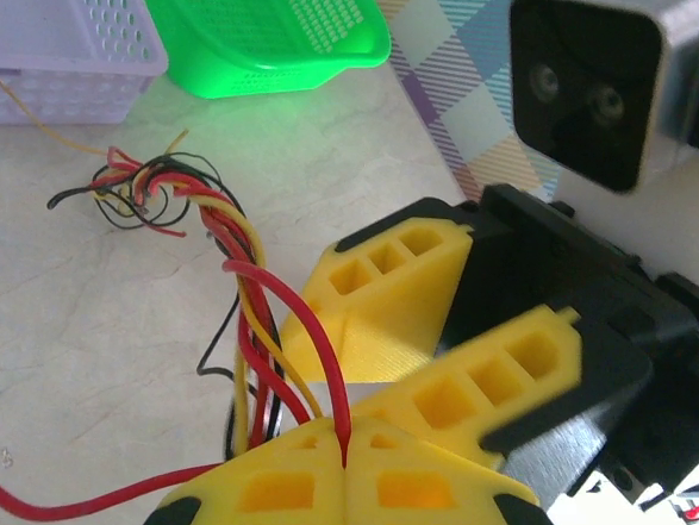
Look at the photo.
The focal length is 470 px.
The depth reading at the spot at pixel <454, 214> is 14 cm.
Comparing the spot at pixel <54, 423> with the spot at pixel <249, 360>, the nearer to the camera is the spot at pixel <249, 360>.
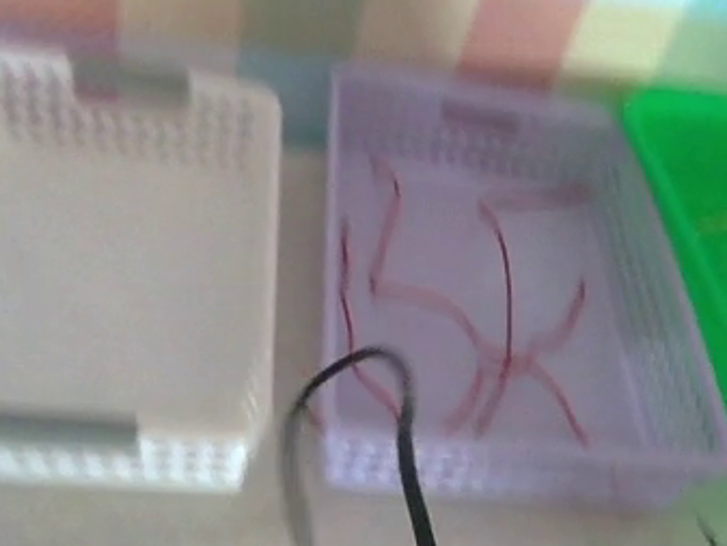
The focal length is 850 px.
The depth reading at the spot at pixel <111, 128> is 64 cm.
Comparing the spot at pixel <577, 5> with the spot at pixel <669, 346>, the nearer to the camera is the spot at pixel <669, 346>.
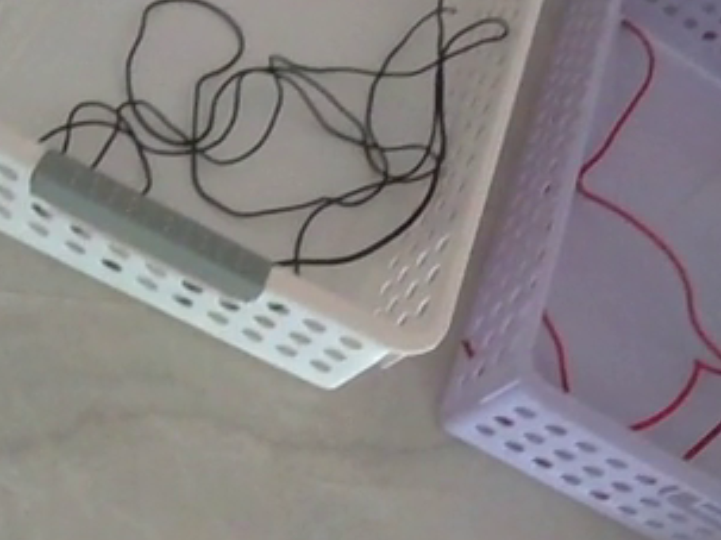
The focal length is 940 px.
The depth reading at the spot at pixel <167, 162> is 40 cm.
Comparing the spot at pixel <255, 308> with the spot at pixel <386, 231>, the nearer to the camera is the spot at pixel <255, 308>.
